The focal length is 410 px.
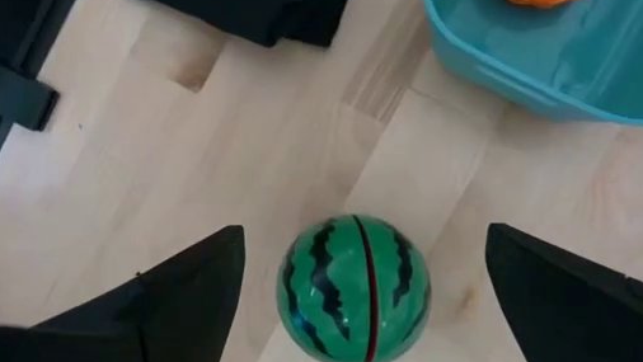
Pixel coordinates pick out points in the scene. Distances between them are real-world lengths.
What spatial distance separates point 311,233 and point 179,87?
114mm

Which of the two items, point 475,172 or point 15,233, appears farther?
point 15,233

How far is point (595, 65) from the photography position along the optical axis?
0.182 metres

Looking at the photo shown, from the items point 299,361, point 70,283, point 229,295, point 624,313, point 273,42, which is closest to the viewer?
point 624,313

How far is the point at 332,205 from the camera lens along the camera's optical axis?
0.204m

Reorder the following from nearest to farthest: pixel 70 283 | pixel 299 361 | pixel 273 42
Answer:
pixel 273 42
pixel 299 361
pixel 70 283

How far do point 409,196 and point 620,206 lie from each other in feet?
0.310

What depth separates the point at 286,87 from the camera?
0.680ft

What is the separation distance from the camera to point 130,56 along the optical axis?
22.2cm

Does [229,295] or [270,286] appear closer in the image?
[229,295]

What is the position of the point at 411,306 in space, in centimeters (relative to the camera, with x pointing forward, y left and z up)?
(14.8, -3.2, -4.5)

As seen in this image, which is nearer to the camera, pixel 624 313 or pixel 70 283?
pixel 624 313

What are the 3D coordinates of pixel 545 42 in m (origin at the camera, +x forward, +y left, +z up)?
(0.185, -0.103, 0.064)

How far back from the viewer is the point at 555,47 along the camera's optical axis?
0.606 ft

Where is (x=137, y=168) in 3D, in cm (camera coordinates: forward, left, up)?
(22.1, 9.9, 0.7)

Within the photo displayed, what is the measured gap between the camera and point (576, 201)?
0.612ft

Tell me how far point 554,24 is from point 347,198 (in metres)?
0.126

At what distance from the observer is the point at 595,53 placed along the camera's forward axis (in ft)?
0.596

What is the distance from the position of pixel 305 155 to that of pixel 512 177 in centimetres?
9.9

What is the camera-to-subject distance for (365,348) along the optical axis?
148 millimetres

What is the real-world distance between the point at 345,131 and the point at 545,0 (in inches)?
4.10

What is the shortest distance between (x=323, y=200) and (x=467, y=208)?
0.227ft

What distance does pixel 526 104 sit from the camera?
0.171m
